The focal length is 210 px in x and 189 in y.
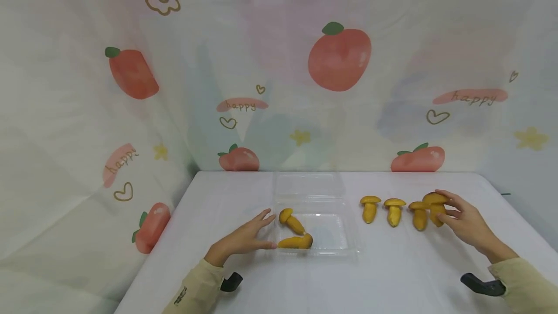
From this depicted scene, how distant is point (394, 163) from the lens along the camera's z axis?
0.711 metres

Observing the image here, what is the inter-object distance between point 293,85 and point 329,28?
15.9 centimetres

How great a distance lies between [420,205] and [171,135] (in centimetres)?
82.3

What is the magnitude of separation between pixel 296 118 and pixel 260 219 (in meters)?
0.339

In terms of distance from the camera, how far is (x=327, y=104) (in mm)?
591

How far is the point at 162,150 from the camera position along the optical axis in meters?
0.717

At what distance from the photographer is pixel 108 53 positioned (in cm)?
54.5

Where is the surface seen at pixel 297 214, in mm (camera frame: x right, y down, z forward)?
(86, 189, 631)

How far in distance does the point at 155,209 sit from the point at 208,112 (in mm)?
365

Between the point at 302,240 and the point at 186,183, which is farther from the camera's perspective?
the point at 186,183

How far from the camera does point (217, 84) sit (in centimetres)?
59.8

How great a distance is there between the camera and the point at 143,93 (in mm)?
627

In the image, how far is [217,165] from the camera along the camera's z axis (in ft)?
2.688

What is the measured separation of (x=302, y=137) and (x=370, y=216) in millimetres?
322

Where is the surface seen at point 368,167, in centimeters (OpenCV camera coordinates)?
(34.9, 4.0, 73.8)

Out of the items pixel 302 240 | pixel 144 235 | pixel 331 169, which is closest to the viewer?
pixel 302 240

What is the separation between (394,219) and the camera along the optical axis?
57.8cm

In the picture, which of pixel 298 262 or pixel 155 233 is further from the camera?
pixel 155 233

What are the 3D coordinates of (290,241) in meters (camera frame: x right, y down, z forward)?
(0.055, 0.234, 0.528)

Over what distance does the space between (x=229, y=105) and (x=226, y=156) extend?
22.4 centimetres

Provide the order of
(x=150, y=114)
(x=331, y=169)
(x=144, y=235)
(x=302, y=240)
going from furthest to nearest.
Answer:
(x=331, y=169)
(x=150, y=114)
(x=144, y=235)
(x=302, y=240)

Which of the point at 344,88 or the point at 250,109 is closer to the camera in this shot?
the point at 344,88

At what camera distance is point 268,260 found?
54.4cm
